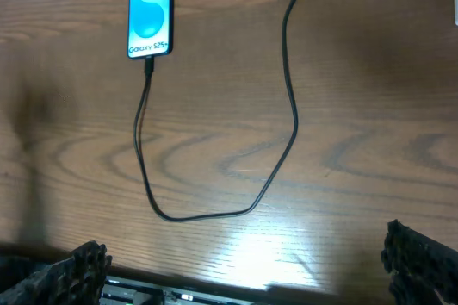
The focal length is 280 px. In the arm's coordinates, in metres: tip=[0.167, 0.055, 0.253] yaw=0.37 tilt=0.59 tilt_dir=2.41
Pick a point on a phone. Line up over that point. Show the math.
Phone: at (148, 26)
Spot straight below the gripper: (296, 201)
Offset right in the picture ≈ -0.211 m
Offset up in the picture ≈ 0.251 m
Picture right, in the arm's axes = (cos(yaw), sin(yaw)) = (cos(0.37), sin(0.37)) = (0.932, 0.362)
Picture up, in the arm's axes = (-sin(yaw), cos(yaw)) = (-0.362, 0.932)
Move = offset right × picture right + offset up × picture up = -0.211 × (0.932, 0.362) + 0.251 × (-0.362, 0.932) = (-0.288, 0.158) m
Goal = tip + move = (0.167, 0.055) + (-0.288, 0.158) = (-0.121, 0.213) m
Length of the move = √((-0.288)² + 0.158²) = 0.328 m
Lined up to begin with (within 0.02 m)? 0.328 ≥ 0.02, so no
